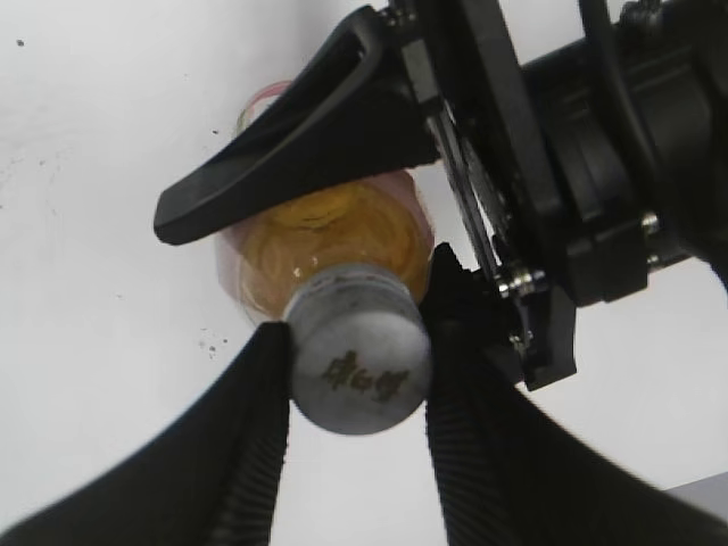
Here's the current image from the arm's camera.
[INFO] TCP correction for the grey cap: left: 0.1 centimeters, then up: 0.9 centimeters
